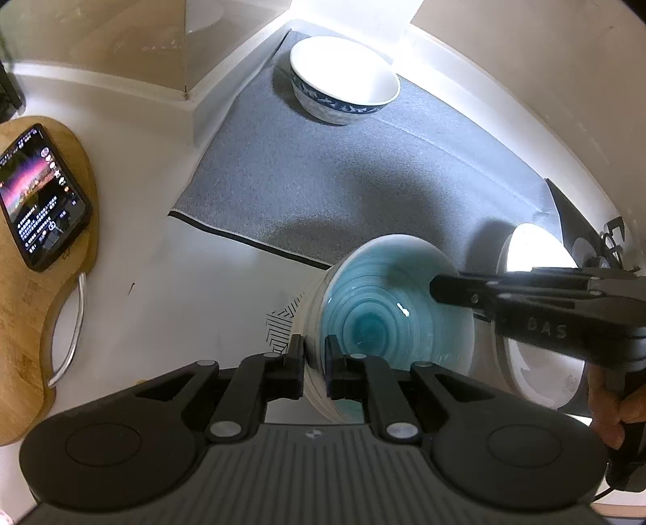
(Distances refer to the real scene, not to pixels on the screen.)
spatial distance the point at <467, 395> to the point at <88, 317> - 0.253 m.
d(the point at <173, 181>, the point at <356, 190>) - 0.173 m.
farther from viewpoint the point at <467, 395> vs the point at <356, 190> - The point at <356, 190>.
